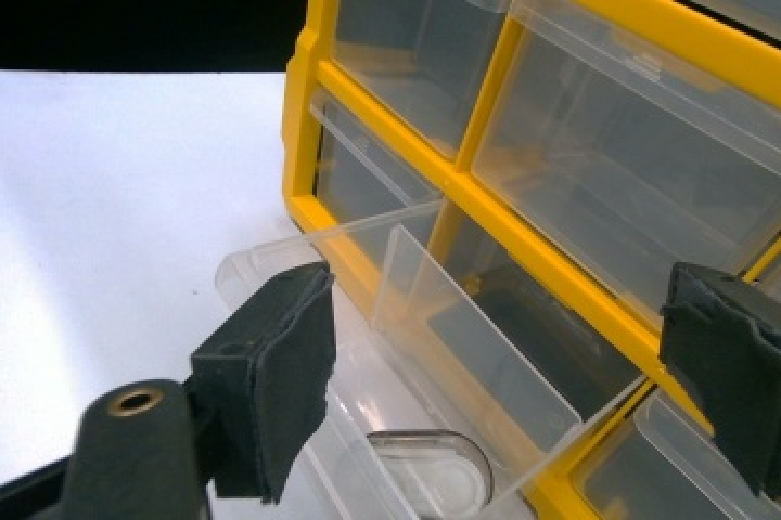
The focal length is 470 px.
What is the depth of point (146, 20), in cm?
45.2
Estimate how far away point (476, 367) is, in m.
0.196
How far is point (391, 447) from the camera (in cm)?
19.1
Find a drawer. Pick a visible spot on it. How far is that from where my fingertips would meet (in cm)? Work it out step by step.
Where the fingertips would meet: pixel (496, 296), depth ≈ 11.2 cm
Drawer: pixel (660, 172), depth ≈ 15.6 cm
Ahead = object depth - fingertip depth = 15.6 - 11.2 = 4.4 cm
Right of the fingertips ≈ 5.8 cm
Down from the fingertips ≈ -3.8 cm
Distance = √(ahead² + right² + down²) = √(4.4² + 5.8² + (-3.8)²) = 8.2 cm
